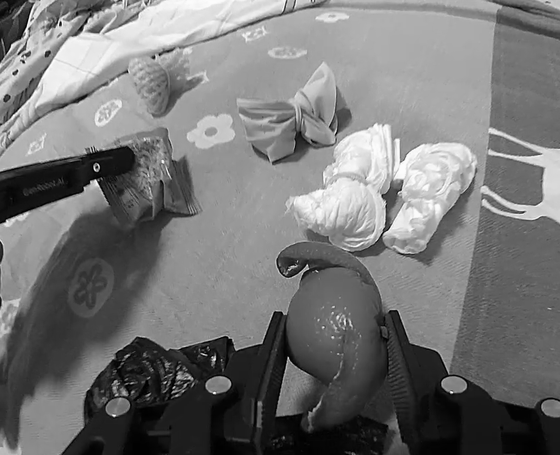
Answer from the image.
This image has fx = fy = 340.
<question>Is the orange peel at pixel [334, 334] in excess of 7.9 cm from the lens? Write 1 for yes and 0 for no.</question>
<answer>1</answer>
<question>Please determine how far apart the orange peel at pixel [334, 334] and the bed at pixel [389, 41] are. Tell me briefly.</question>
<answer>About 34.8 cm, straight-line.</answer>
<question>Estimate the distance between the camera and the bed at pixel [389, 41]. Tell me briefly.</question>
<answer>Close to 32.6 cm.</answer>
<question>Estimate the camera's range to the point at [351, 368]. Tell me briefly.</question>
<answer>The depth is 9.4 cm.</answer>
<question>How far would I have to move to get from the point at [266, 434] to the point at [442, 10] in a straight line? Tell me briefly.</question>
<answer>I get 51.5 cm.</answer>
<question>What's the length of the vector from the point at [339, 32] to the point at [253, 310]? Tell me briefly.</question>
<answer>Somewhere around 35.2 cm.</answer>
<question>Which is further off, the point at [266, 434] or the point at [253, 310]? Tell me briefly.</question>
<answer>The farther one is the point at [253, 310].</answer>
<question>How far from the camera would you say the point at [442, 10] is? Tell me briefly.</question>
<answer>Roughly 36.7 cm.</answer>
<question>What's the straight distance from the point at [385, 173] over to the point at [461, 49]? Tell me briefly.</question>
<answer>23.4 cm</answer>
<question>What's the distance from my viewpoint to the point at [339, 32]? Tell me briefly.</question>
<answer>36.6 cm.</answer>
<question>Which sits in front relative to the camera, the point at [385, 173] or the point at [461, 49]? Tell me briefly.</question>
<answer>The point at [385, 173] is closest.</answer>
